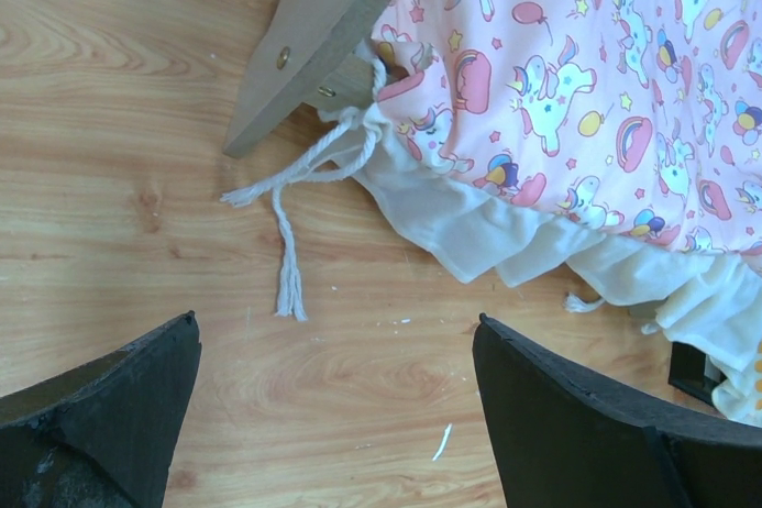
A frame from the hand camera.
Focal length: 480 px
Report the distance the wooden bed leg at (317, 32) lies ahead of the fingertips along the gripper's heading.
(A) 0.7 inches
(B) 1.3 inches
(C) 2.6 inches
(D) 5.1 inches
(D)
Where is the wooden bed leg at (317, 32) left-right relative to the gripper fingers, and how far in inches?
Left 0.4 inches
